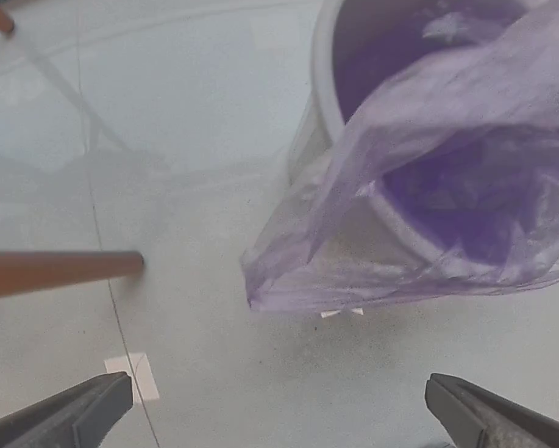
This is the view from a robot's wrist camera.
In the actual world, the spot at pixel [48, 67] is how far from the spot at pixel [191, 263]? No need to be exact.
approx. 34 centimeters

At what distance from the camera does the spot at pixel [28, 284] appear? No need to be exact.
approx. 16 centimeters

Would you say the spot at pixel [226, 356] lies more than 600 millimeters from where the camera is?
no

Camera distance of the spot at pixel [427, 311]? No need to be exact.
approx. 40 centimeters

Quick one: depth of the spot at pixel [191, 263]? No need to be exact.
approx. 37 centimeters

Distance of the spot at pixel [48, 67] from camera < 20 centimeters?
no

